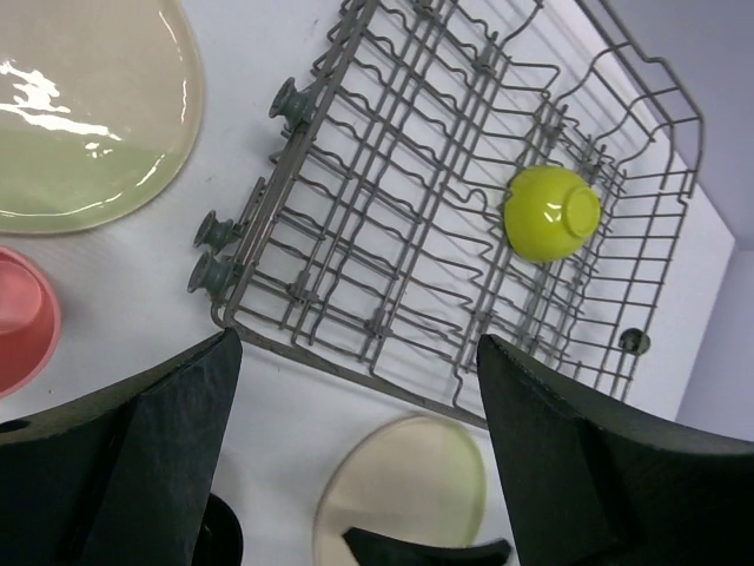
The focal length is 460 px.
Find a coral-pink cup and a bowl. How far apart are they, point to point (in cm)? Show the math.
Coral-pink cup: pixel (30, 309), depth: about 29.6 cm
Bowl: pixel (550, 211), depth: about 47.1 cm
Difference in the image plane: about 41.5 cm
Depth difference = 47.1 - 29.6 = 17.5 cm
Distance = sqrt(difference in the image plane^2 + depth difference^2) = sqrt(41.5^2 + 17.5^2) = 45.0 cm
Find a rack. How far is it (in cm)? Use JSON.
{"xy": [370, 265], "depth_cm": 41.9}
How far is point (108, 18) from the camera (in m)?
0.300
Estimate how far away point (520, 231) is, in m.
0.492
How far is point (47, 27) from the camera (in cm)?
28.3
